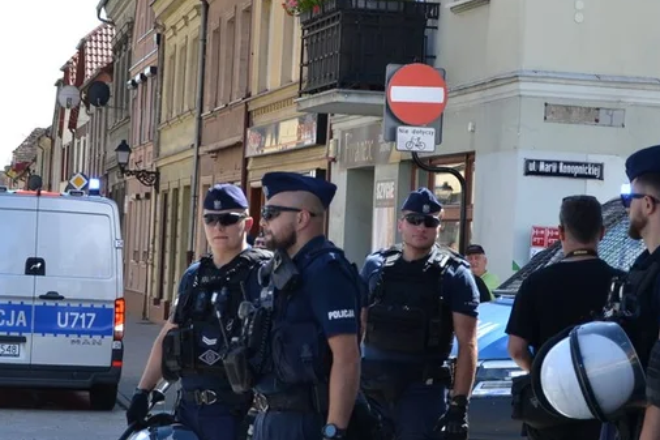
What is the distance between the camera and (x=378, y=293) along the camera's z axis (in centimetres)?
755

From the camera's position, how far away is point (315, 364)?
572 centimetres

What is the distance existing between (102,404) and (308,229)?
38.9ft

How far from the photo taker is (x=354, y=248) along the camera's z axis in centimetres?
2139

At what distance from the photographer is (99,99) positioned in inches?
1711

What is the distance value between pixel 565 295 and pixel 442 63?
11186 mm

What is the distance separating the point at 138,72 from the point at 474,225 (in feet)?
98.7

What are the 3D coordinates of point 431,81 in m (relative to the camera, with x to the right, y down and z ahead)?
(0.92, -1.26, 14.32)

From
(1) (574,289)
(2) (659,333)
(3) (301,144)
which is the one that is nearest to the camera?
(2) (659,333)

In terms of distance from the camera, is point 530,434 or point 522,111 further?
point 522,111

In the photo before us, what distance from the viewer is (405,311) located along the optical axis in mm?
7388

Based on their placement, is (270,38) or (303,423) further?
(270,38)

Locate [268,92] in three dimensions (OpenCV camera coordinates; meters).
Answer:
(-1.06, -2.20, 26.97)

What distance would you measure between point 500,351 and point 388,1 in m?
9.15

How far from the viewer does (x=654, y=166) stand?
572 centimetres

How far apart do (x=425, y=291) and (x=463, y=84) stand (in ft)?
32.6

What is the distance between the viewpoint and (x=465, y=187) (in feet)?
56.7

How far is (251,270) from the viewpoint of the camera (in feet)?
22.0

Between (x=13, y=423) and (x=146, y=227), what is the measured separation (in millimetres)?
27230

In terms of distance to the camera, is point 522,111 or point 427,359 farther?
point 522,111

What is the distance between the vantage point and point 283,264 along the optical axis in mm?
5866

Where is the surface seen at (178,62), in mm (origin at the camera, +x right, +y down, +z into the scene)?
(-3712, -3856, 38341)

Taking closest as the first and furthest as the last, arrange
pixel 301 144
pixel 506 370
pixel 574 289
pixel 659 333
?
pixel 659 333 → pixel 574 289 → pixel 506 370 → pixel 301 144
